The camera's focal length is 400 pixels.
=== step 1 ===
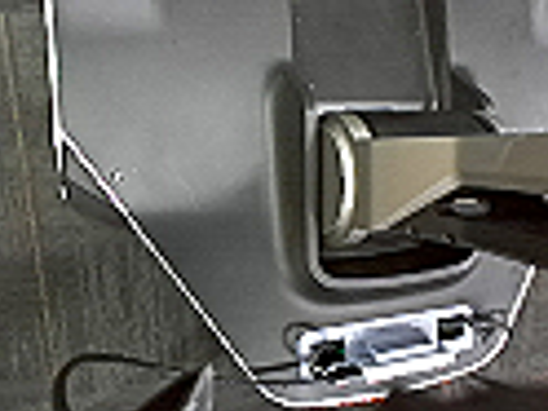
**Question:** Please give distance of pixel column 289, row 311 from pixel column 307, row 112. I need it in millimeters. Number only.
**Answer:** 200

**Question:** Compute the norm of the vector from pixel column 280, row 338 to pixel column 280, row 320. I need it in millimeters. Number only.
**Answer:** 18

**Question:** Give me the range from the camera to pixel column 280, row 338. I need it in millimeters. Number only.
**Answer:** 406

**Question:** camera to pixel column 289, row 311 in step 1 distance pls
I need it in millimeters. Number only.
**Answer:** 409

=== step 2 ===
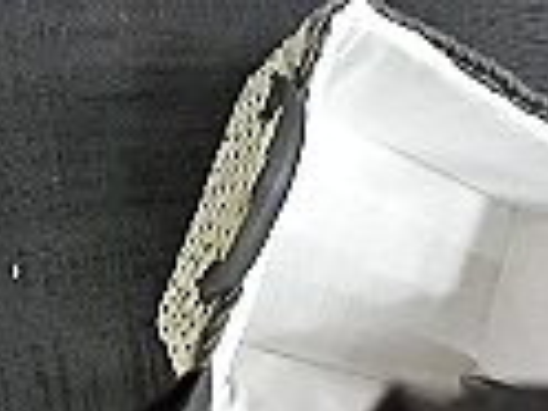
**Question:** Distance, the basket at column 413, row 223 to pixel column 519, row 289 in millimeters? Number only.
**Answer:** 141

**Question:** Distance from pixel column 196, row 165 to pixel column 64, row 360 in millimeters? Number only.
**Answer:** 218

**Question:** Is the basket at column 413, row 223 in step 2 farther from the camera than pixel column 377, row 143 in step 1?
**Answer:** yes

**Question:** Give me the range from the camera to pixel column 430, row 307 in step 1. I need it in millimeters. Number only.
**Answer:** 465

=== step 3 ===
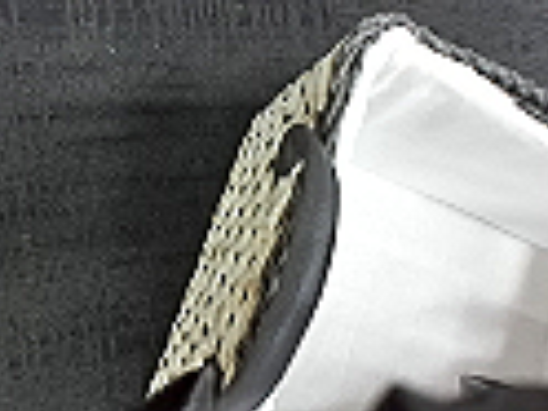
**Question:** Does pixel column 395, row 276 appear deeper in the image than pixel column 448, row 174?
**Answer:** yes

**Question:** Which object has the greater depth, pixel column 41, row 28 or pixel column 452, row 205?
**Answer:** pixel column 452, row 205

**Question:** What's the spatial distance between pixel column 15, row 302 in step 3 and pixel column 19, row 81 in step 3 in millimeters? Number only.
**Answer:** 168

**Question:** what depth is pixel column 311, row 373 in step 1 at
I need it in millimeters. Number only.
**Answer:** 412

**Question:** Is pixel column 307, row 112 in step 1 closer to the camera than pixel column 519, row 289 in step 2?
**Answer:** yes

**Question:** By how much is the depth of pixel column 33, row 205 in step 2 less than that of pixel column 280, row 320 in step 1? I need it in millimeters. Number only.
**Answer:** 64

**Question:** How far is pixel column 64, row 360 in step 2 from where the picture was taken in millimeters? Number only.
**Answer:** 347

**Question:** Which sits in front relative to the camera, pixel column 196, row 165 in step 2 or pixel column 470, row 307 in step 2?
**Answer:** pixel column 196, row 165 in step 2

